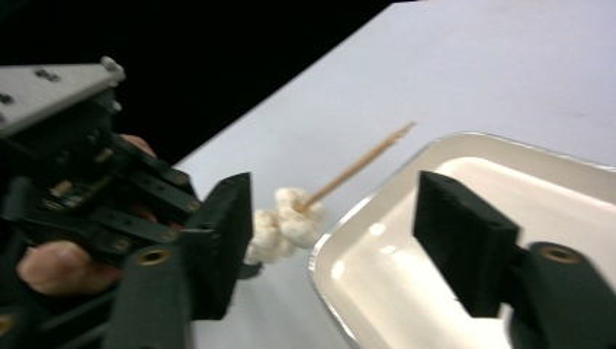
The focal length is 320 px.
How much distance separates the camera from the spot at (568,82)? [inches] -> Estimated at 9 inches.
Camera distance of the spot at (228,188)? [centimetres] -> It's about 9 centimetres away.
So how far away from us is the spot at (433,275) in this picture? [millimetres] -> I'd estimate 174 millimetres.
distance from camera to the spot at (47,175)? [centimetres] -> Somewhere near 15 centimetres.
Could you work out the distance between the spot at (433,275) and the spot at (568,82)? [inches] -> Roughly 7 inches in a straight line.
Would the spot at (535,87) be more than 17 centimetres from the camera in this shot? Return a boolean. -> True
